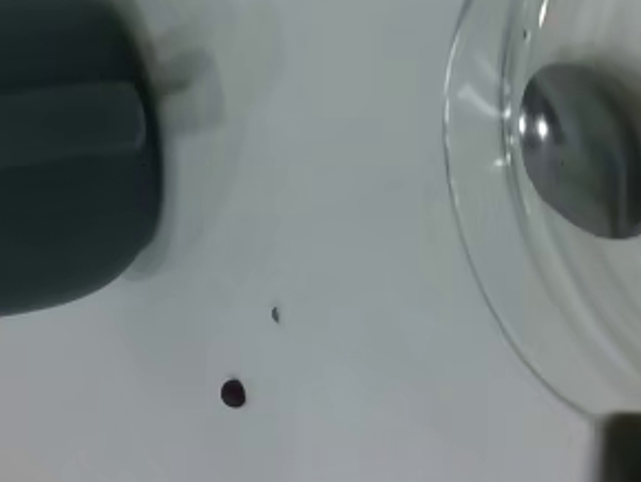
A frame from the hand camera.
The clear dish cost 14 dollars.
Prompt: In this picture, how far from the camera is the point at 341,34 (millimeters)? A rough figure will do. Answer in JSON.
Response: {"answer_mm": 268}

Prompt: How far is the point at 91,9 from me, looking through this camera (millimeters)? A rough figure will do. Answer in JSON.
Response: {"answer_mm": 350}

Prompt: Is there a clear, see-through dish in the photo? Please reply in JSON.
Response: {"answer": "yes"}

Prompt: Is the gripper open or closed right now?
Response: The gripper looks open, with a wide gap between the dark parts at the edges.

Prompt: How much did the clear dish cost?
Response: The clear dish cost 14 dollars.

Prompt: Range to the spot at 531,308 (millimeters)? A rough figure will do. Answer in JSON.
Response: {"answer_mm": 234}

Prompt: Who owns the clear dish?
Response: Can't tell from the photo.

